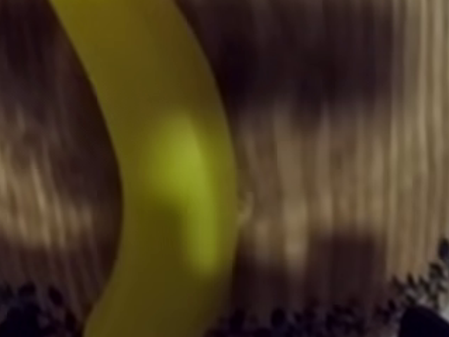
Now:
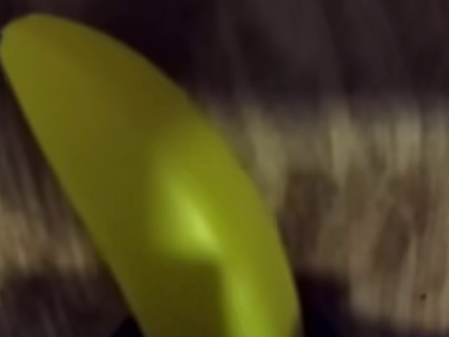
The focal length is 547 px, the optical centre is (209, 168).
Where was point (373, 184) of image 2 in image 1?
[288, 53]
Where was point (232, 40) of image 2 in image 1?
out of view
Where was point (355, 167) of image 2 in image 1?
[273, 38]
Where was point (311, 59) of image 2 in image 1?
out of view
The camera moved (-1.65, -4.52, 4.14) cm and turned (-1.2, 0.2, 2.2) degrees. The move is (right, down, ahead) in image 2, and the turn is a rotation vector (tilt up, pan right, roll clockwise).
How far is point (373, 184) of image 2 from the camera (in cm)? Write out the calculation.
Same point in image 1: (288, 53)
Lens distortion: too large to triangulate
Estimated depth ≈ 12.9 cm
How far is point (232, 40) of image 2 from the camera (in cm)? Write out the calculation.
Same point in image 1: out of view, so can't triangulate
Estimated depth ≈ 11.7 cm
